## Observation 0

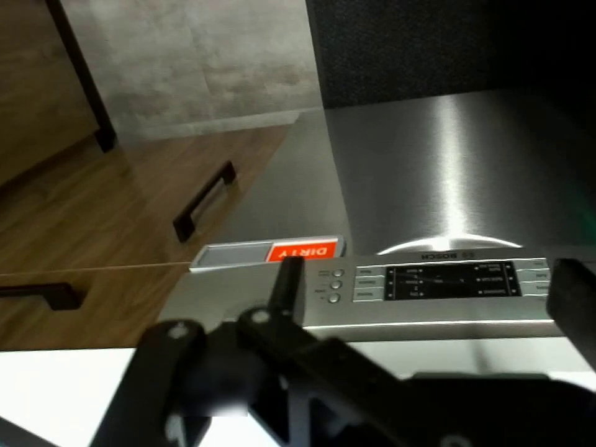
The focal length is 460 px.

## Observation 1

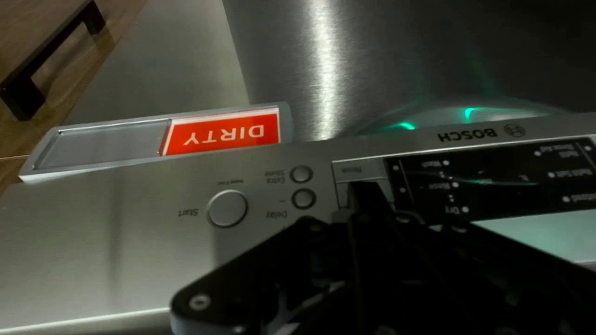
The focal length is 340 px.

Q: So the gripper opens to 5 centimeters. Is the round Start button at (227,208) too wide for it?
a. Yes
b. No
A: b
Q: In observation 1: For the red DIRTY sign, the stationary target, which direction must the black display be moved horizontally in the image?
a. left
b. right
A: a
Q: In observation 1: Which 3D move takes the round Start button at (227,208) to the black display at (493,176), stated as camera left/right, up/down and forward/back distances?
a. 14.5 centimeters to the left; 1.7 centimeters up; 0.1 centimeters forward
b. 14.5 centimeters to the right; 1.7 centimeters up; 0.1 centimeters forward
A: b
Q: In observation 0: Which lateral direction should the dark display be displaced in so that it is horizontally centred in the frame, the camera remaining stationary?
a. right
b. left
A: b
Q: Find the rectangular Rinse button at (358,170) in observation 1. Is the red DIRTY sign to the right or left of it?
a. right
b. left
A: b
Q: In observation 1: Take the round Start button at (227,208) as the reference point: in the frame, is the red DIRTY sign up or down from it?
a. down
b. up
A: b
